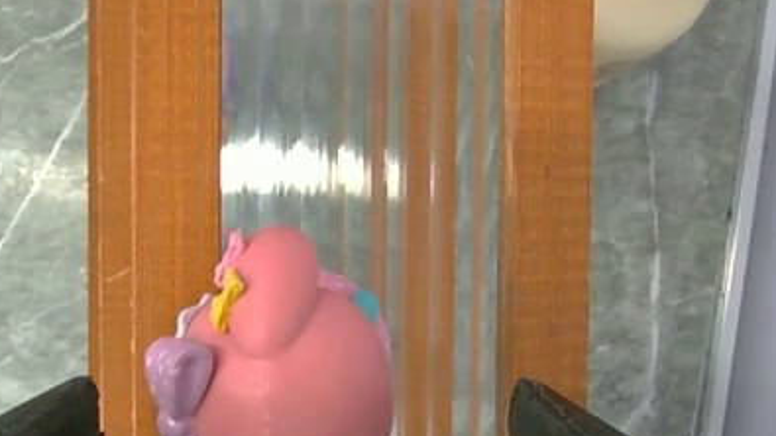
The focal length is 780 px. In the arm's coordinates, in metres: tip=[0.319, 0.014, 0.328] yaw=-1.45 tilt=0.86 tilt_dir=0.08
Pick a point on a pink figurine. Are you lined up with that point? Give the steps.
Pink figurine: at (270, 380)
Where the gripper would land if lowered straight down: (303, 398)
Error right in the image ≈ -0.005 m
Error up in the image ≈ 0.007 m
Image right, in the arm's axes = (cos(yaw), sin(yaw)) = (cos(-1.45), sin(-1.45)) = (0.121, -0.993)
Image up, in the arm's axes = (-sin(yaw), cos(yaw)) = (0.993, 0.121)
Move = error right * image right + error up * image up = -0.005 * (0.121, -0.993) + 0.007 * (0.993, 0.121) = (0.006, 0.006) m
New position = tip + move = (0.319, 0.014) + (0.006, 0.006) = (0.325, 0.020) m
Length of the move = sqrt(0.006^2 + 0.006^2) = 0.008 m
Lined up (within 0.02 m)? 0.008 < 0.02, so yes
